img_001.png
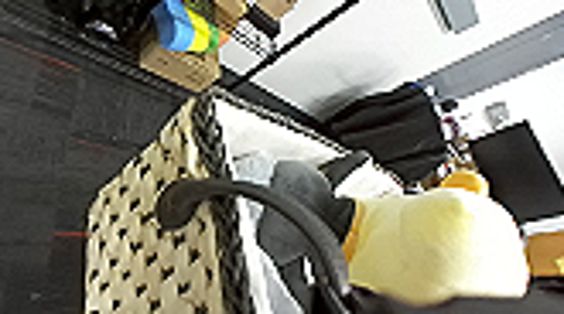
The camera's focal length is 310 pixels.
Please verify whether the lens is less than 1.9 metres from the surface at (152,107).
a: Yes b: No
a

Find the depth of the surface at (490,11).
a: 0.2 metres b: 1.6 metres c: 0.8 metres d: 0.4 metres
b

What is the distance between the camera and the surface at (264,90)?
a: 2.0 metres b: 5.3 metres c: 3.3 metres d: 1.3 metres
a

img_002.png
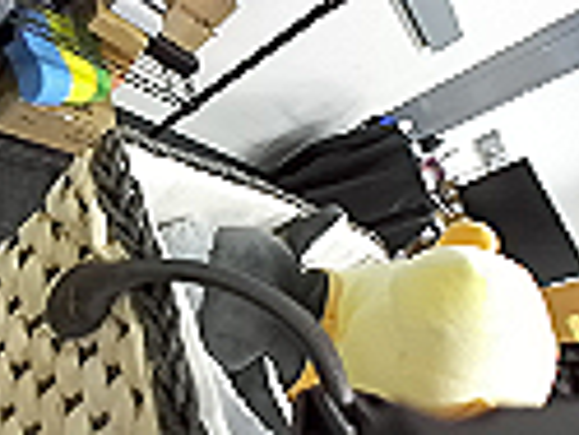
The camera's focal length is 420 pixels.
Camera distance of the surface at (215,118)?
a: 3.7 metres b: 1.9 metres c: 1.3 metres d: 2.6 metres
b

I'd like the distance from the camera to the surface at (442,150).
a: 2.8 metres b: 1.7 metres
a

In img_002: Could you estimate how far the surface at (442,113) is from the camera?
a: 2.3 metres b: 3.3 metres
a

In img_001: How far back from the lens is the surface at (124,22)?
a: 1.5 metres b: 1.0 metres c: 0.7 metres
b

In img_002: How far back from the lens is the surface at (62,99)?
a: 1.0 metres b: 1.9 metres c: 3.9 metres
a

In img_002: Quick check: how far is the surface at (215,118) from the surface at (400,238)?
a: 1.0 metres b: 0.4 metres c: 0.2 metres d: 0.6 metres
a

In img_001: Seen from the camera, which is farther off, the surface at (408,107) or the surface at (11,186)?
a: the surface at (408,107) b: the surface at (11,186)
a

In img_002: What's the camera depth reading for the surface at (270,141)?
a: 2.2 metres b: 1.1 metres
a

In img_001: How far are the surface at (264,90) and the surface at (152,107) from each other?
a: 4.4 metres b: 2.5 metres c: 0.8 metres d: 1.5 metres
c

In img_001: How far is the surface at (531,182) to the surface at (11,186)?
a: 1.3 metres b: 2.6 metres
b

